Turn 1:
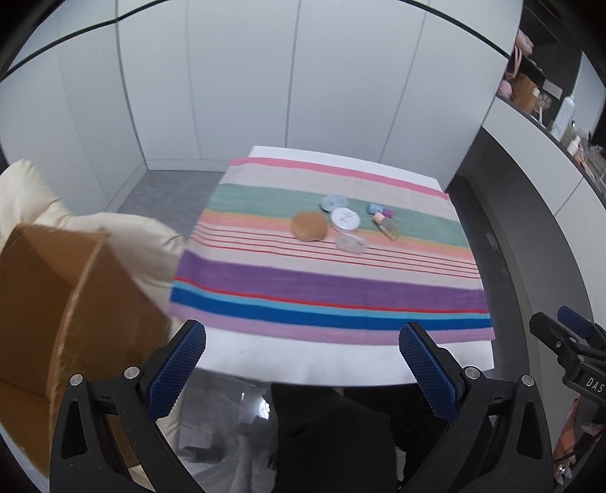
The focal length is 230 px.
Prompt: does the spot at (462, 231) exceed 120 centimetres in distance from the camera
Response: no

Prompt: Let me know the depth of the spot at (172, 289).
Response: roughly 31.5 centimetres

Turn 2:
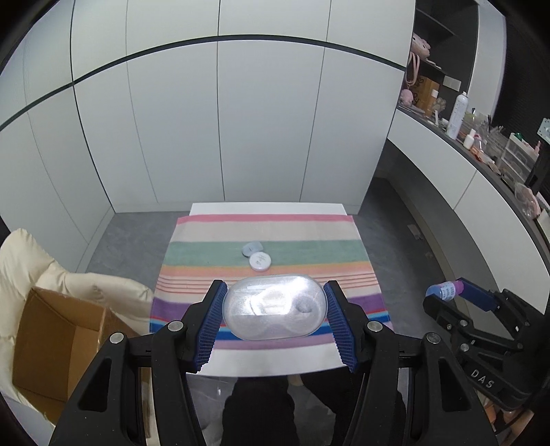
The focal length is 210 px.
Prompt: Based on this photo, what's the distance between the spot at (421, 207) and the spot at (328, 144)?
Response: roughly 98.8 centimetres

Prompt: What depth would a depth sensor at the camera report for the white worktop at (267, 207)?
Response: roughly 71.6 centimetres

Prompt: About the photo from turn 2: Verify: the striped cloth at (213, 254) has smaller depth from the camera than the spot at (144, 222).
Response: yes

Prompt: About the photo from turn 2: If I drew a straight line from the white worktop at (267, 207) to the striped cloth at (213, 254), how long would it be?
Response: roughly 25.6 centimetres

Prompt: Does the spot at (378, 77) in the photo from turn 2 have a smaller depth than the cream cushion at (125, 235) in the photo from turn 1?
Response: no

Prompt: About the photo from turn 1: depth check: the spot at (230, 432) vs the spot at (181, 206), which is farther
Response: the spot at (181, 206)

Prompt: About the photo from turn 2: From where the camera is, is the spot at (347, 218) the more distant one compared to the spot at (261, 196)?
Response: no

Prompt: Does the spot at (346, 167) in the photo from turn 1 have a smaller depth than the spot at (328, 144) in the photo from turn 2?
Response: yes

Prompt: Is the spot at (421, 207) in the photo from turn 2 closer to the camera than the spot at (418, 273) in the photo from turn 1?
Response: no

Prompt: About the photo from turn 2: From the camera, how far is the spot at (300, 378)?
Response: roughly 66.1 centimetres

